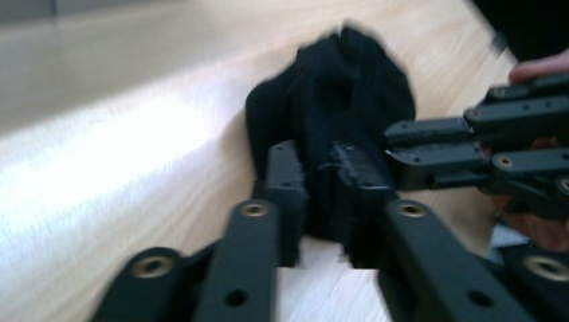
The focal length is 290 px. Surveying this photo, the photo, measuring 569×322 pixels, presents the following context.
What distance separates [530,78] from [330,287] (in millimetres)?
153

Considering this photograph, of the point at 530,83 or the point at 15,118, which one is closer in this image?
the point at 15,118

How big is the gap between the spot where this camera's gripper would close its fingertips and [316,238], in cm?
3.1

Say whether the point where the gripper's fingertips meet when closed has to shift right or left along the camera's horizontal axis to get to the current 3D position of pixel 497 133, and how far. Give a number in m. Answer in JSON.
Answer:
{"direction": "right", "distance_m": 0.097}

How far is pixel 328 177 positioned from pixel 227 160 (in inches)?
1.85

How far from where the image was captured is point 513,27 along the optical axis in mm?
415

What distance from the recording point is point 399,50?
238 millimetres

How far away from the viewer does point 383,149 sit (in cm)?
13.7

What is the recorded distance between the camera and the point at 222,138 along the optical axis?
0.411 ft

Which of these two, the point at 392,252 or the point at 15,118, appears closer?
the point at 392,252

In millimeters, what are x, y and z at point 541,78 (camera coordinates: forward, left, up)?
(152, -135, 43)

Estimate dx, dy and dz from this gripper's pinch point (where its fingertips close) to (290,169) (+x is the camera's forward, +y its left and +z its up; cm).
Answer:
(-2.9, 0.8, 0.5)

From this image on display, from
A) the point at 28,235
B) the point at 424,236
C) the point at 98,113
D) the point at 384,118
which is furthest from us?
the point at 384,118

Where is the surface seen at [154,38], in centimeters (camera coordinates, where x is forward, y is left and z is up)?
(12.7, 5.7, 5.4)

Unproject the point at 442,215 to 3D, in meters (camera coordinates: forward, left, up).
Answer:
(0.183, -0.100, -0.034)

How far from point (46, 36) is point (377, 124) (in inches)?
5.36

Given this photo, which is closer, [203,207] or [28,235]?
[28,235]

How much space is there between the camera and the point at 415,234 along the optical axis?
61 millimetres

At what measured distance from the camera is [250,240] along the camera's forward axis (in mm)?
61

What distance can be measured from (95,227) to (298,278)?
0.076m

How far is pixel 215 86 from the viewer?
134mm

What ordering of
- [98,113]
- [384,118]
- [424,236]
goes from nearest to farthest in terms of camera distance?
[424,236] < [98,113] < [384,118]

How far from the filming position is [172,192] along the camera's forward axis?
0.351 feet

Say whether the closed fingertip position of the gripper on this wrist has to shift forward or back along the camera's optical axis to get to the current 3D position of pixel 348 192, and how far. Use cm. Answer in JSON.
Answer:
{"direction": "back", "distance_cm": 3.6}

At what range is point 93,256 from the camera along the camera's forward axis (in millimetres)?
88

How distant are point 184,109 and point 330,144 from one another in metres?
0.063

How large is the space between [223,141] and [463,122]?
0.116 meters
